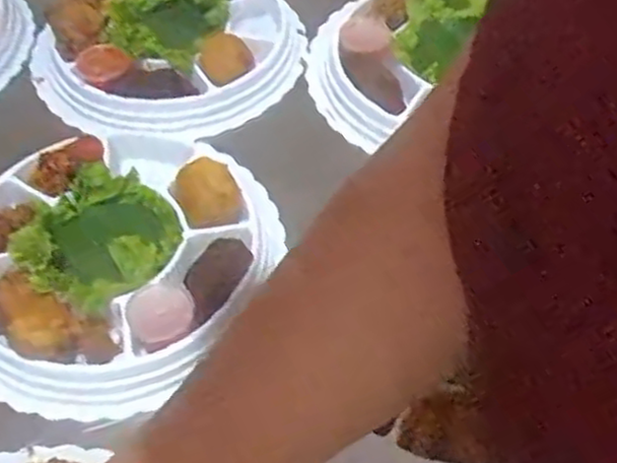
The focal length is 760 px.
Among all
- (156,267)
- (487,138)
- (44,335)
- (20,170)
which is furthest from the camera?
(20,170)

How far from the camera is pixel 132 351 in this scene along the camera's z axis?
1.464 ft

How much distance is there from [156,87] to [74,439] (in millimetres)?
287

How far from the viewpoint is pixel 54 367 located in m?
0.440

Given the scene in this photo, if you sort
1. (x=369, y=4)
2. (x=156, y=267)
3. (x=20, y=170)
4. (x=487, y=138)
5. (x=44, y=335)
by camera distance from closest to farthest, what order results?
(x=487, y=138)
(x=44, y=335)
(x=156, y=267)
(x=20, y=170)
(x=369, y=4)

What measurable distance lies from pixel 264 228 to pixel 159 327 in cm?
10.5

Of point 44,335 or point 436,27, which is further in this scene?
point 436,27

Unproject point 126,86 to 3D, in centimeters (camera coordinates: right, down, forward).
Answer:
(-14.3, -11.4, 59.2)

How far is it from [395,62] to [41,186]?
0.961 feet

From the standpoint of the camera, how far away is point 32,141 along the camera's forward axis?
65.7 centimetres

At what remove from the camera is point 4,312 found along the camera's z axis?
44.0cm

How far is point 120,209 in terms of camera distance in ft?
1.759

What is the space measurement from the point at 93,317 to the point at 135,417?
0.218ft

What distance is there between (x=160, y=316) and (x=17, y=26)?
0.353 metres

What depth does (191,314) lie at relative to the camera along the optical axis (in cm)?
46.2

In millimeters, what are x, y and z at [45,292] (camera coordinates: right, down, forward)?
(-160, 37, 455)

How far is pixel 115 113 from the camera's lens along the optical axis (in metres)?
0.591

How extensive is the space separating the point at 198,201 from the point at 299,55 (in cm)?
21.7

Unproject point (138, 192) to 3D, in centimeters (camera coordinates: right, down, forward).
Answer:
(-11.9, -2.7, 52.8)

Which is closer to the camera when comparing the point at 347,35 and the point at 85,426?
the point at 85,426

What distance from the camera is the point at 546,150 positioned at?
26.9cm

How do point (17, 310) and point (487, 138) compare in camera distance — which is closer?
point (487, 138)

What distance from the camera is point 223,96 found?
1.975 ft
